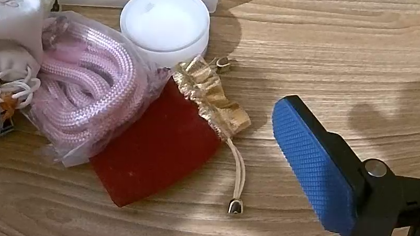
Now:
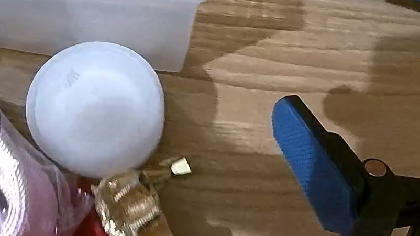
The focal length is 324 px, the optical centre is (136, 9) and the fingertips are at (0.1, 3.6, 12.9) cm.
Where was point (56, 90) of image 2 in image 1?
[139, 14]
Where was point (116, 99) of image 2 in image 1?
[179, 16]
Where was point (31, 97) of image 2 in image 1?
[123, 19]
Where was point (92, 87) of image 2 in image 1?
[162, 11]
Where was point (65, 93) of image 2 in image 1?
[145, 15]
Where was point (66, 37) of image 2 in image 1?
out of view
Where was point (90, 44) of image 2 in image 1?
out of view
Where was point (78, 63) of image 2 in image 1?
out of view
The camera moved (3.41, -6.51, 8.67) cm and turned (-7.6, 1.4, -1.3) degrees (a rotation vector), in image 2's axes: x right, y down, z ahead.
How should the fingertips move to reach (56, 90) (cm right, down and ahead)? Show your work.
Match in image 1: (139, 14)
Lens distortion: small
Without the rotation = (139, 14) rotated by (7.6, -1.4, 1.3) degrees = (131, -29)
Parallax in y = -29 - 90 = -119 px
Pixels from centre = -29 - 9 = -38 px
Depth = (focal length * move down - pixels from centre * move ahead) / parallax = (324 * (-6.51) - (-38) * 8.67) / (-119) = (-2109.24 - (-329.46)) / (-119) = -1779.78 / (-119) = 15.0 cm
Right of the camera ~ -3.8 cm
Down from the camera ~ 3.9 cm
Offset = (right, down, depth) - fingertips = (-3.8, 3.9, 15.0) - (0.1, 3.6, 12.9) = (-3.9, 0.3, 2.1) cm
Is that point where the fingertips would close? no
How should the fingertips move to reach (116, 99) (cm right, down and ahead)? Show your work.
Match in image 1: (179, 16)
Lens distortion: small
Without the rotation = (179, 16) rotated by (7.6, -1.4, 1.3) degrees = (172, -26)
Parallax in y = -26 - 99 = -125 px
Pixels from centre = -26 - 9 = -35 px
Depth = (focal length * move down - pixels from centre * move ahead) / parallax = (324 * (-6.51) - (-35) * 8.67) / (-125) = (-2109.24 - (-303.45)) / (-125) = -1805.79 / (-125) = 14.4 cm
Right of the camera ~ -0.9 cm
Down from the camera ~ 4.2 cm
Offset = (right, down, depth) - fingertips = (-0.9, 4.2, 14.4) - (0.1, 3.6, 12.9) = (-1.0, 0.6, 1.5) cm
Is that point where the fingertips would close? maybe
